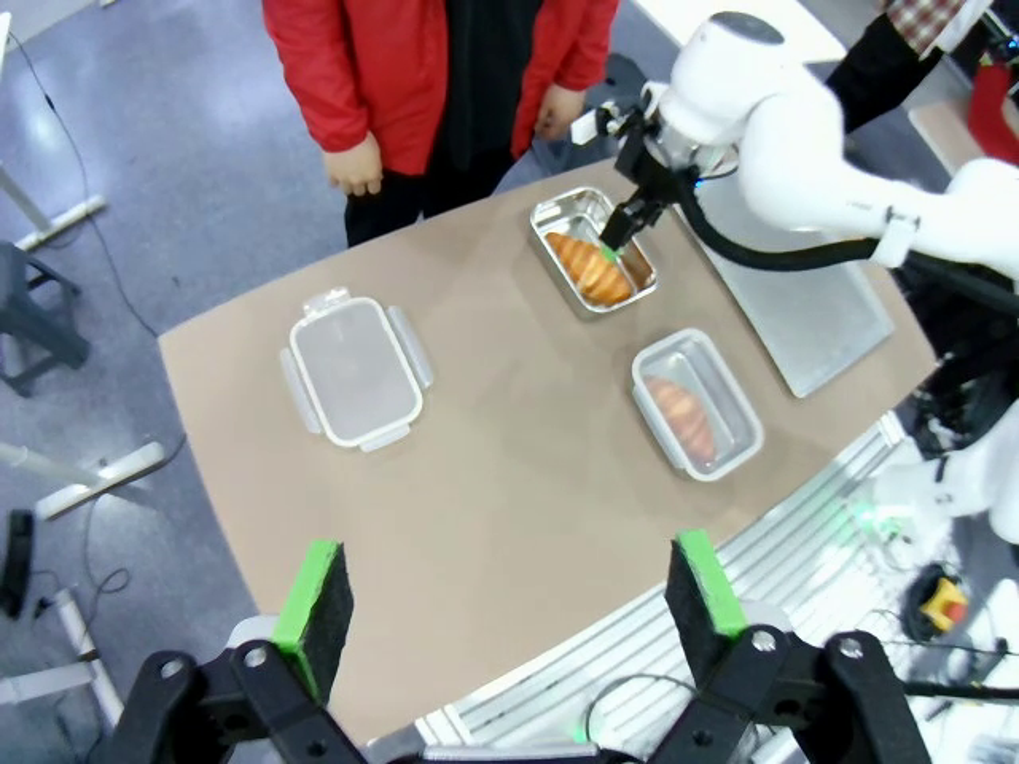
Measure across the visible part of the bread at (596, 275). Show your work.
Physical span ≈ 11.0 cm
Edge pixels: (572, 238), (615, 303)
Span in pixels = √((615 - 572)² + (303 - 238)²) = 78 px
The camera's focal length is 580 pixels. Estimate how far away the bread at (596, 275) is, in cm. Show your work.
Depth = focal length × physical span / span in pixels = 580 × 11.0 / 78 = 81.8 cm
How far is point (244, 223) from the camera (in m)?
1.72
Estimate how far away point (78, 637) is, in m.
1.25
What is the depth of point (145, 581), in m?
1.37
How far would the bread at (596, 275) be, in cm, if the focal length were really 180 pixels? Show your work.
Depth = focal length × physical span / span in pixels = 180 × 11.0 / 78 = 25.4 cm
